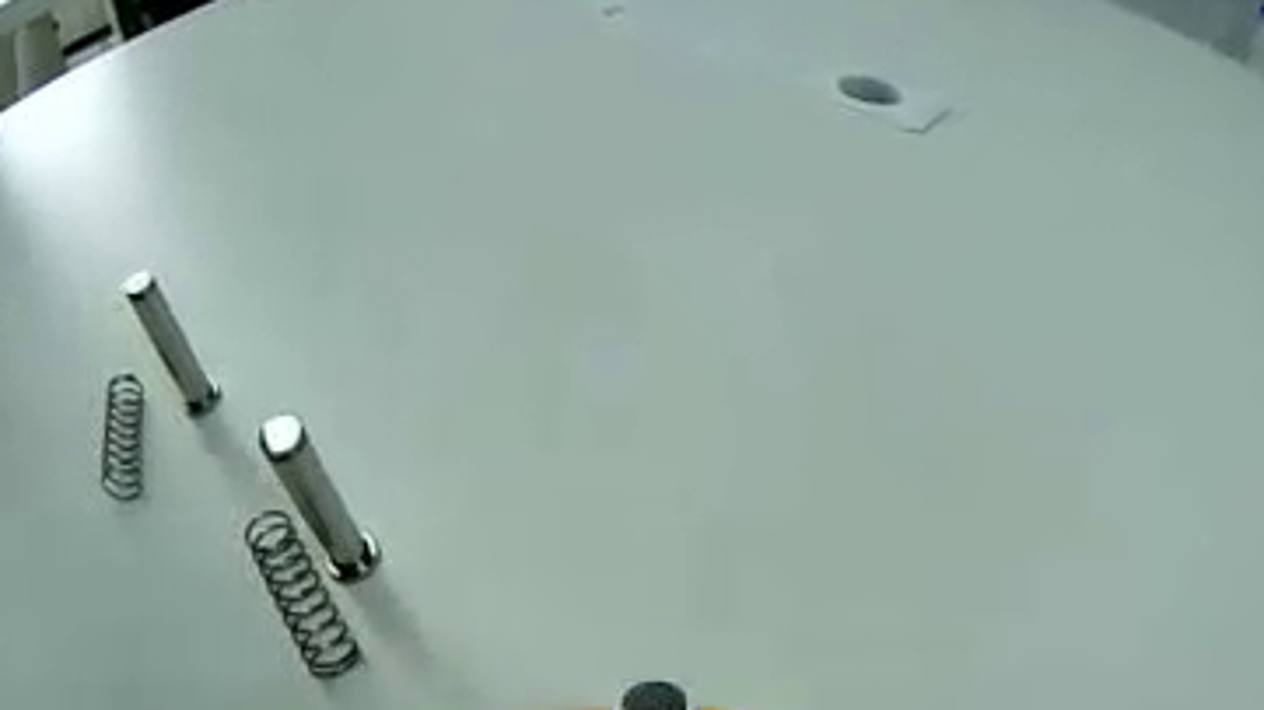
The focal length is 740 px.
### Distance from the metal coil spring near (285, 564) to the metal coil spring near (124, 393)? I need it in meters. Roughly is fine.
0.12 metres

